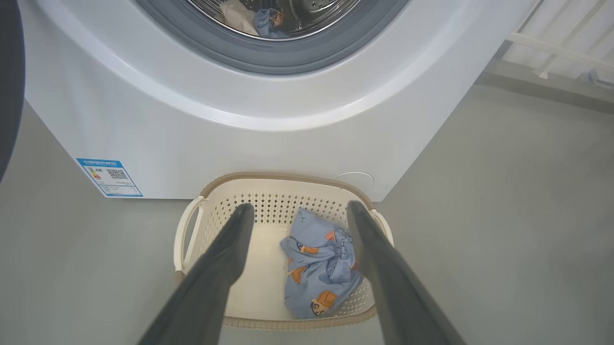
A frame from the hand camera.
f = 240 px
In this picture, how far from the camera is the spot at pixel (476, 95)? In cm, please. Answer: About 108.5 cm.
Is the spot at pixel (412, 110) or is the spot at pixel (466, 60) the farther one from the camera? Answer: The spot at pixel (412, 110).
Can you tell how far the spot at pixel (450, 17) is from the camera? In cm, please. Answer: About 26.9 cm.
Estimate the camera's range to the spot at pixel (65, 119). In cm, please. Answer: About 29.9 cm.
